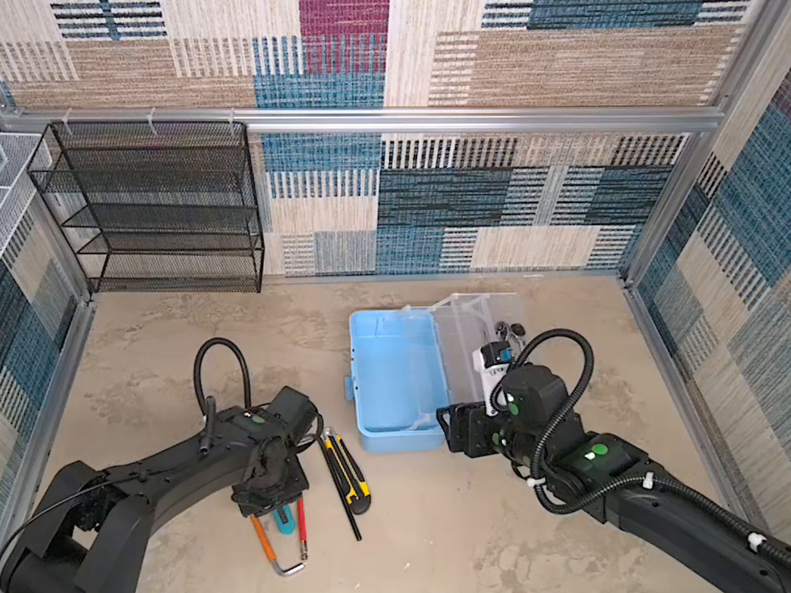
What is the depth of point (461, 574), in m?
0.85
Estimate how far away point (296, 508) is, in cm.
91.0
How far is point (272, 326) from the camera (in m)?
1.16
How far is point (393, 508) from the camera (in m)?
0.91
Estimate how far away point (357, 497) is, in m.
0.90
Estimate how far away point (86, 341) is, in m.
1.15
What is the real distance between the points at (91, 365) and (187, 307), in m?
0.22
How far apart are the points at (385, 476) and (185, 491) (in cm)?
47.5
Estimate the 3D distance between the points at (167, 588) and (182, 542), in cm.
6.8
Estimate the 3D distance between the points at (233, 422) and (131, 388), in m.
0.49
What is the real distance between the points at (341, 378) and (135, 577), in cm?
61.7
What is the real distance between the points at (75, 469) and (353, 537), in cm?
50.3
